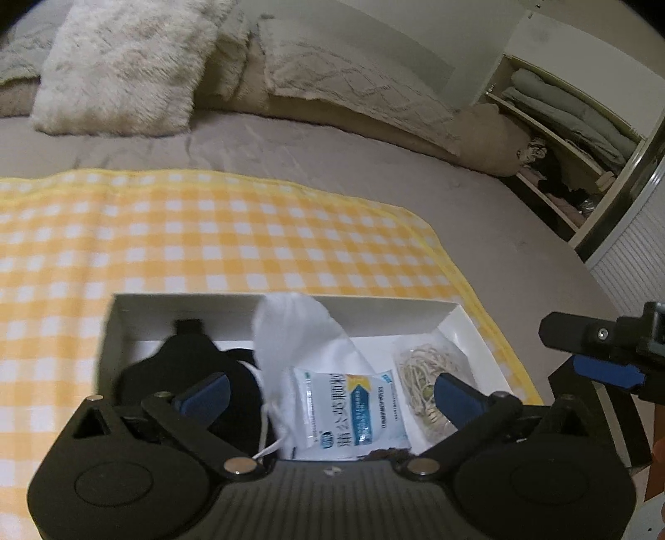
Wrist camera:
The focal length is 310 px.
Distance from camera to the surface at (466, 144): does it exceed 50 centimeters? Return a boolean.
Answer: true
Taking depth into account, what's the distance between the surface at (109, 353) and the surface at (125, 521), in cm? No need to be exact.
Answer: ~15 centimeters
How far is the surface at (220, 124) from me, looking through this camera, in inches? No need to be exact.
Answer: ~21 inches
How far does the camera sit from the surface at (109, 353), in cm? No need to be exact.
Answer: ~15 centimeters
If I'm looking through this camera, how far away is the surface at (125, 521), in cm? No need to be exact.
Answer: ~4 centimeters
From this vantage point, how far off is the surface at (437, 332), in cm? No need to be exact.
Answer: ~33 centimeters
